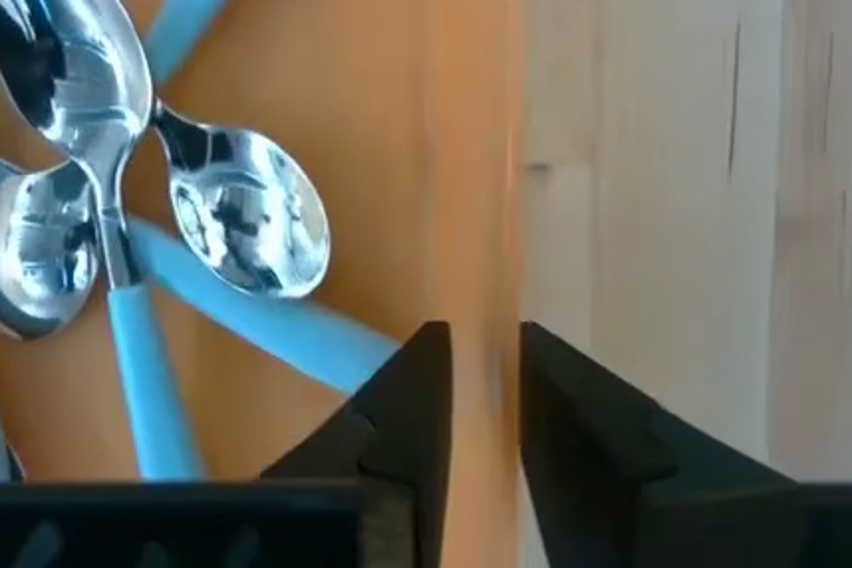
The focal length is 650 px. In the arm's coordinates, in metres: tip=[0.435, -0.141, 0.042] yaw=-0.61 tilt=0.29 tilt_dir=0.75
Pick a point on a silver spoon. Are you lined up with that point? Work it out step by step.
Silver spoon: at (72, 64)
Spot straight below the gripper: (456, 305)
Offset right in the picture ≈ -0.077 m
Offset up in the picture ≈ 0.052 m
Picture right, in the arm's axes = (cos(yaw), sin(yaw)) = (cos(-0.61), sin(-0.61)) = (0.820, -0.573)
Picture up, in the arm's axes = (-sin(yaw), cos(yaw)) = (0.573, 0.820)
Move = offset right × picture right + offset up × picture up = -0.077 × (0.820, -0.573) + 0.052 × (0.573, 0.820) = (-0.033, 0.087) m
New position = tip + move = (0.435, -0.141) + (-0.033, 0.087) = (0.402, -0.054) m
Distance to move = √((-0.033)² + 0.087²) = 0.093 m
Lined up (within 0.02 m)? 0.093 ≥ 0.02, so no
